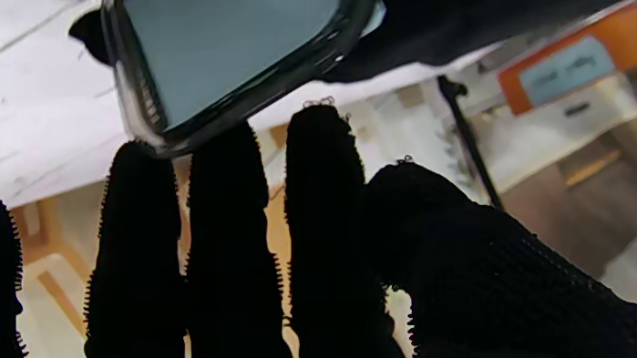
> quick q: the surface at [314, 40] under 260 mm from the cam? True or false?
True
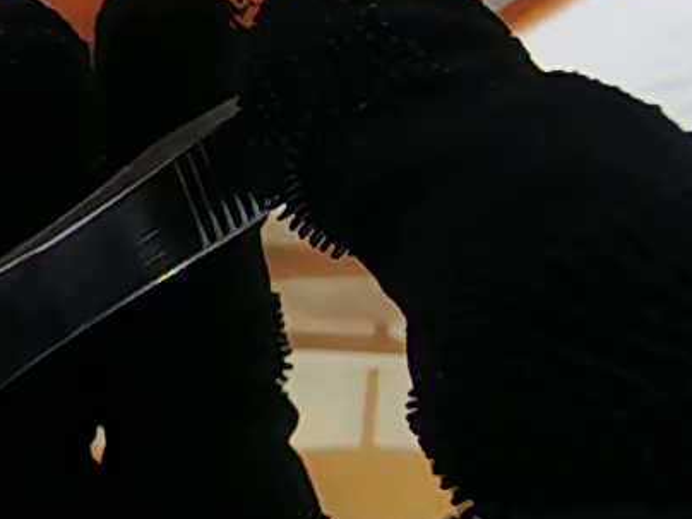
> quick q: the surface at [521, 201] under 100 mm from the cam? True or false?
True
